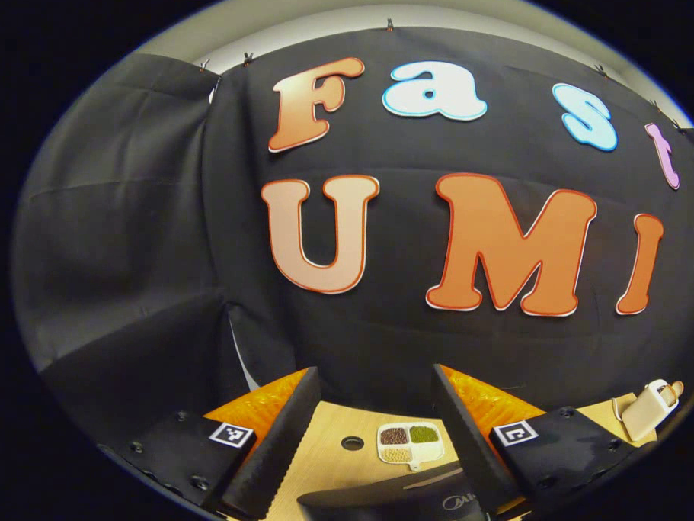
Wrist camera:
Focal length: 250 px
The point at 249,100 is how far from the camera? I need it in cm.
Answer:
Approx. 57.2 cm.
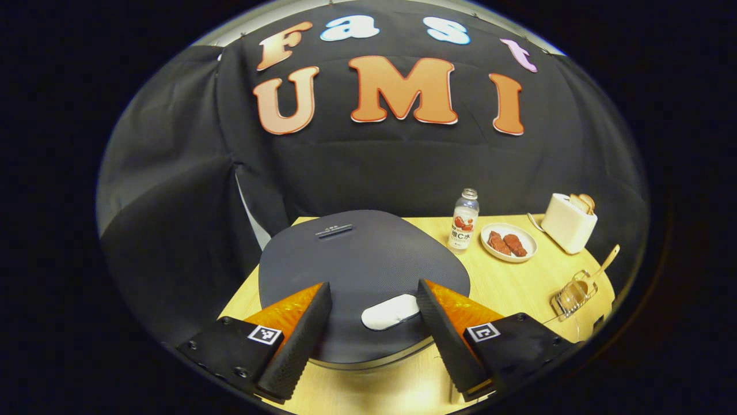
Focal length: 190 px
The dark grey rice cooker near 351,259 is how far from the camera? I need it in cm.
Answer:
Approx. 18.4 cm.
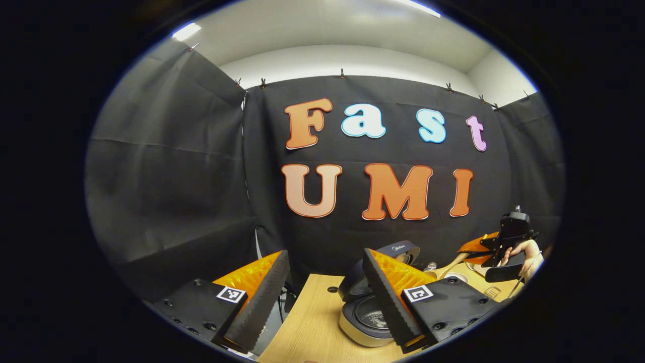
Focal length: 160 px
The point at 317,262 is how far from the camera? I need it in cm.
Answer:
Approx. 85.4 cm.
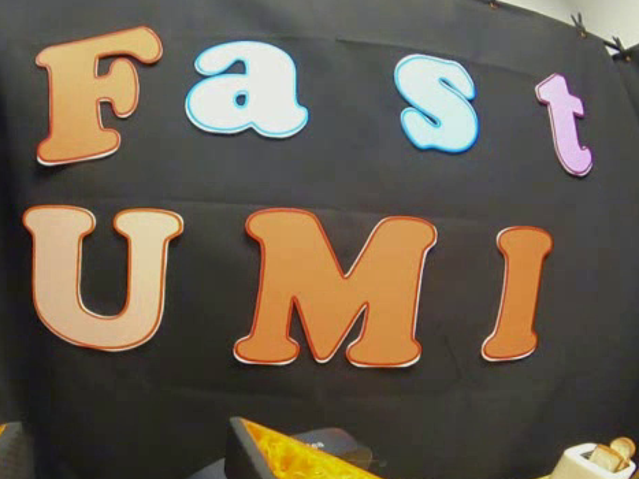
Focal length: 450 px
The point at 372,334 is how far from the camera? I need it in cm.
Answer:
Approx. 78.7 cm.
